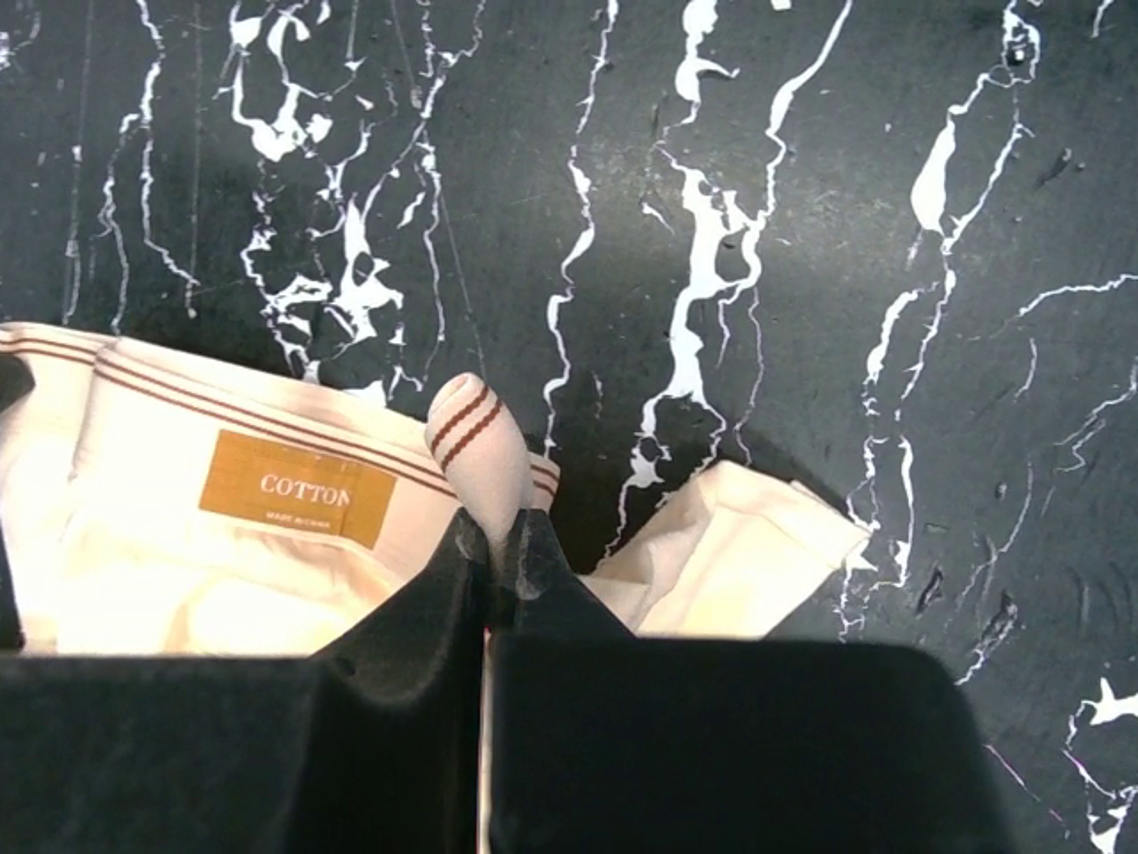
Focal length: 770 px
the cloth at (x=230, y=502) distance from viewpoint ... 9.3 inches
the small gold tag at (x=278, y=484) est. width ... 1.0 inches
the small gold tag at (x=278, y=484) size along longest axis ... 2.2 inches
